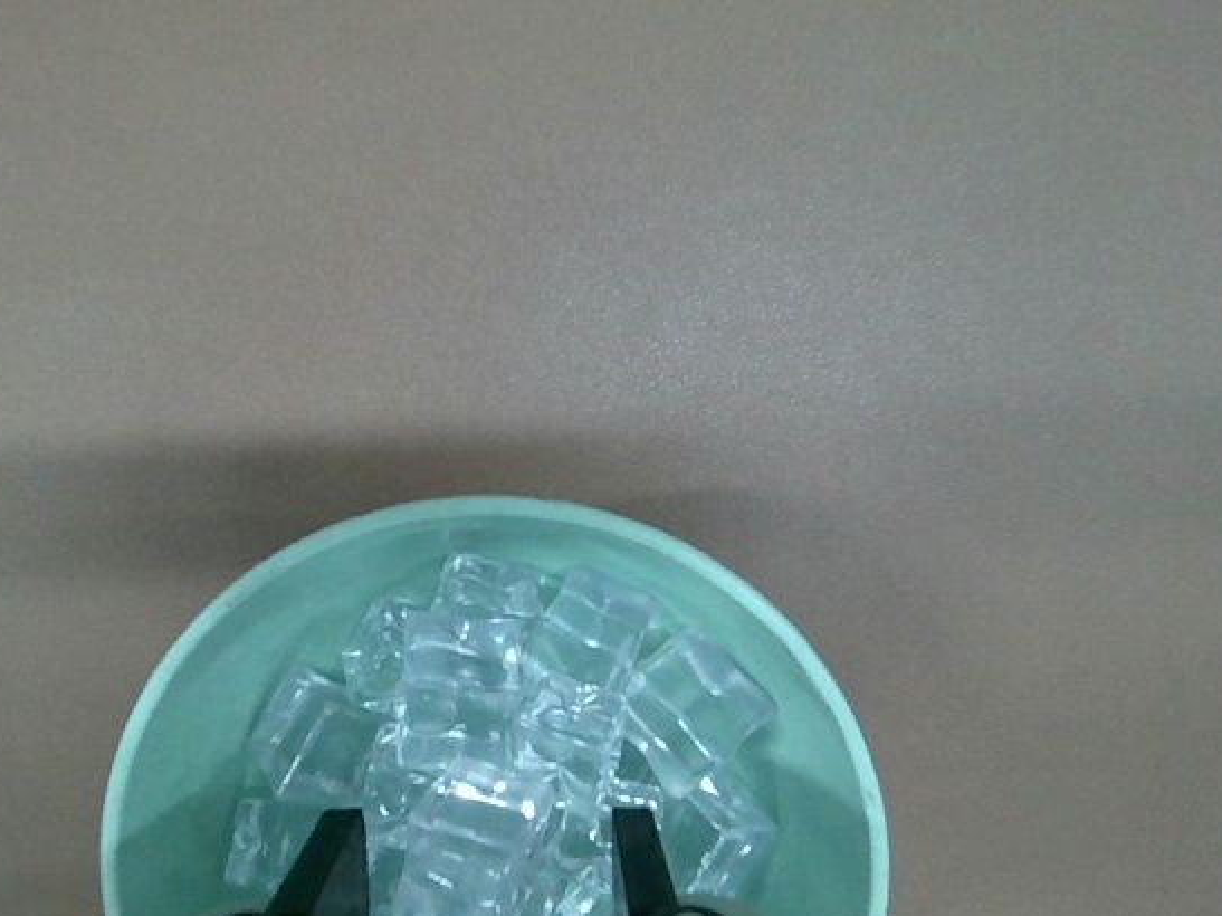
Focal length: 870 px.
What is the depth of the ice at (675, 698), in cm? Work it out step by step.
Actual span: about 2.5 cm
Edges: (642, 663), (730, 756)
Span in the image = sqrt((730 - 642)^2 + (756 - 663)^2) = 128 px
Distance from the camera = focal length * actual span / span in the image = 870 * 2.5 / 128 = 17.0 cm
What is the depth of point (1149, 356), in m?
0.18
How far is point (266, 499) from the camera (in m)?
0.19
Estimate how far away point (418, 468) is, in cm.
18.9
